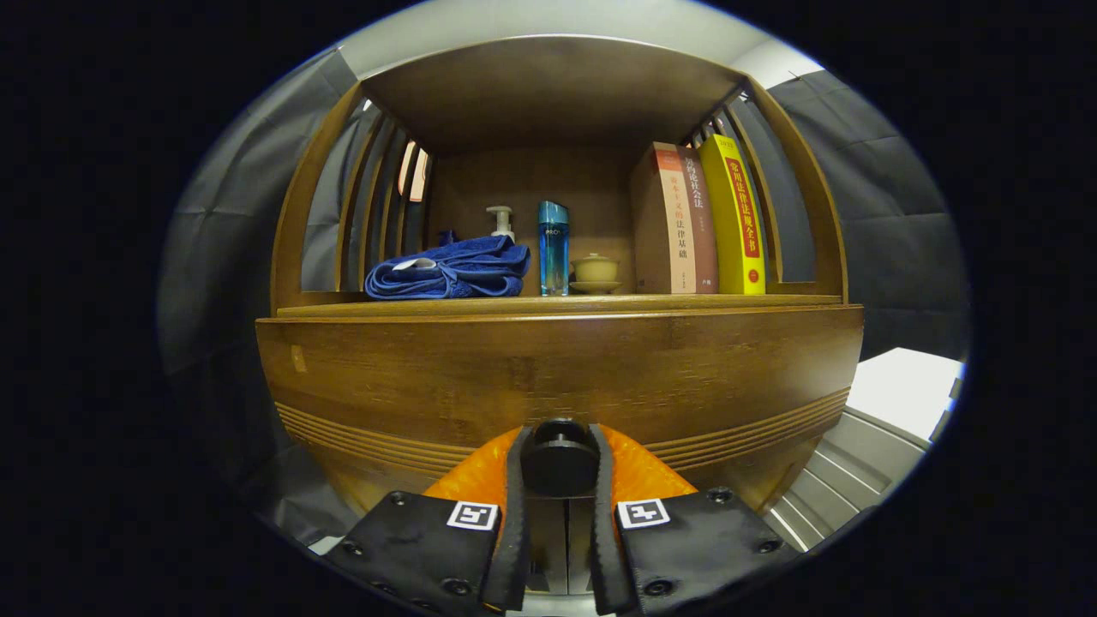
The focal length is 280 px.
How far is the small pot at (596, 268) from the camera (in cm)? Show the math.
Real size ≈ 7.3 cm
Edges: (574, 267), (617, 267)
Size in pixels = 617 − 574 = 43 px
Distance from the camera = focal length × real size / size in pixels = 280 × 7.3 / 43 = 47.5 cm
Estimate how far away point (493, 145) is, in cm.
50.1
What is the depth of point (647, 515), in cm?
6.1
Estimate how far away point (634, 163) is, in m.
0.523
